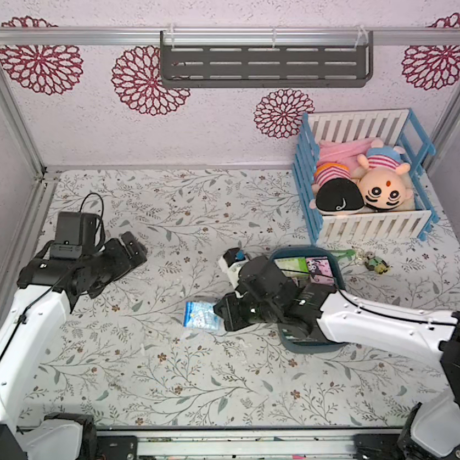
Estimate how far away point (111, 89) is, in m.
1.07
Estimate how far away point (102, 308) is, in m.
0.95
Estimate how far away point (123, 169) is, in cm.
123.9
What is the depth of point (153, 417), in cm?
80.5
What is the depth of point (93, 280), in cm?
67.1
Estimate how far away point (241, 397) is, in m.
0.83
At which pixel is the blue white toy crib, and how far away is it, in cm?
(317, 126), 109.8 cm
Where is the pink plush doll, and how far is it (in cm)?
(336, 192), 103.0 cm
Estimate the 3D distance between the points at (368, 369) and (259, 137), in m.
0.68
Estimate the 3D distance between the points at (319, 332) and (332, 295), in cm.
5.8
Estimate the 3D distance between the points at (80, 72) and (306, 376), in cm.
89.6
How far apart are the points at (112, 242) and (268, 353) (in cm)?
42.0
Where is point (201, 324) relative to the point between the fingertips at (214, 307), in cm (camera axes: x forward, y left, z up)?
-0.6, 2.8, -3.5
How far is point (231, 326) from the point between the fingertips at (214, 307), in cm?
11.4
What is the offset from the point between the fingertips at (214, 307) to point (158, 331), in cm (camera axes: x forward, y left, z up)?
7.4, 12.7, -7.3
